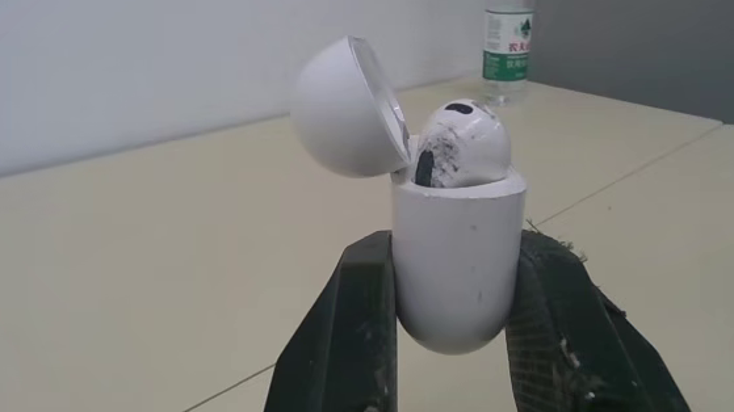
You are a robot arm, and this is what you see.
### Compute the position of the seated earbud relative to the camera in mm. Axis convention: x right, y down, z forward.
(8, -9, 75)

